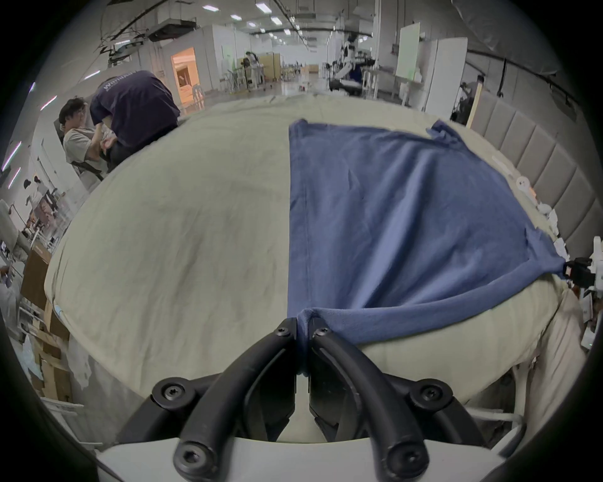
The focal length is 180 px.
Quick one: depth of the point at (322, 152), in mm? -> 294 millimetres.
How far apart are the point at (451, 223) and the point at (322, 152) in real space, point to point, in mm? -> Approximately 240 millimetres.
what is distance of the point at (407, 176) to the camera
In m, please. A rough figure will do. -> Its depth is about 0.25 metres.
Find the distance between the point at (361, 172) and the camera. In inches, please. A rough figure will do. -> 10 inches from the camera.
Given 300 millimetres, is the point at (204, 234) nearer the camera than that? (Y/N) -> Y
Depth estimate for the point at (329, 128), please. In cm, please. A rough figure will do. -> The camera is 36 centimetres from the point at (329, 128).
